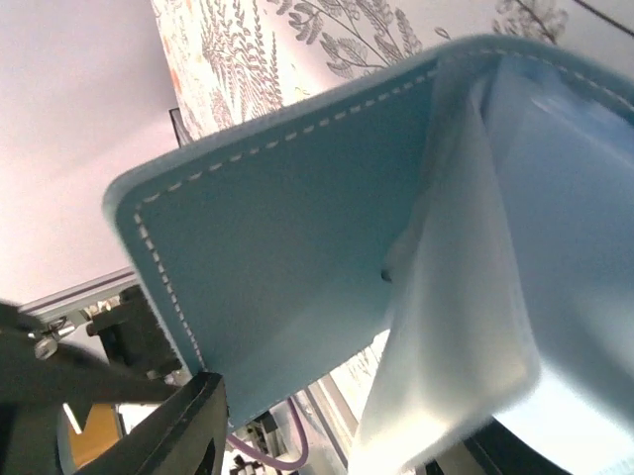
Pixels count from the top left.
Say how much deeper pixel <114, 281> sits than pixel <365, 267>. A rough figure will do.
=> With pixel <365, 267> set to zero depth, pixel <114, 281> sits at 0.65 m.
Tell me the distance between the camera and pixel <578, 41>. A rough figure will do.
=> Pixel <578, 41> has a depth from the camera of 0.07 m.
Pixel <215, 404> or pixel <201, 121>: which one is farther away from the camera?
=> Of pixel <215, 404> and pixel <201, 121>, the more remote from the camera is pixel <201, 121>.
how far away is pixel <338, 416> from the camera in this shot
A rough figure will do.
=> Seen from the camera, pixel <338, 416> lies at a depth of 0.33 m.
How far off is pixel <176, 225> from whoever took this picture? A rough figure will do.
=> The scene depth at pixel <176, 225> is 0.07 m.
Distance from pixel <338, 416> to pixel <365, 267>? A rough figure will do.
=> The Euclidean distance from pixel <365, 267> to pixel <338, 416> measures 0.27 m.
